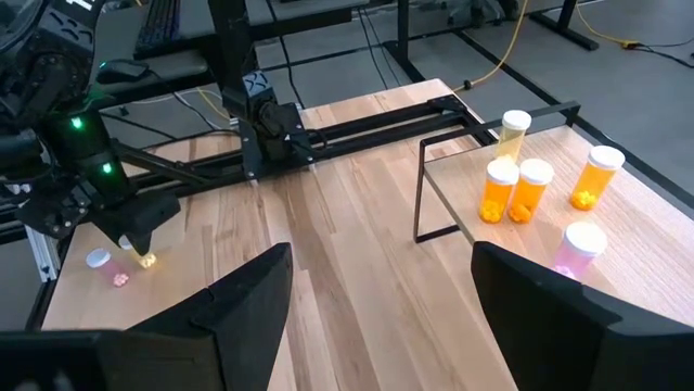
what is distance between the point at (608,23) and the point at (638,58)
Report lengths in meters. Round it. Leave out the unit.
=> 0.60
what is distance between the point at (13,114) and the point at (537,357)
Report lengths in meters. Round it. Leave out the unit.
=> 0.44
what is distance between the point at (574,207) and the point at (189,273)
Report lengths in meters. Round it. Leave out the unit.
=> 0.49
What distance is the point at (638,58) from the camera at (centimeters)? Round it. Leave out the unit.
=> 248
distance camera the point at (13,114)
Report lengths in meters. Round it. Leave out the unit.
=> 0.32
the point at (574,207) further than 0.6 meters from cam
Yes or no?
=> No
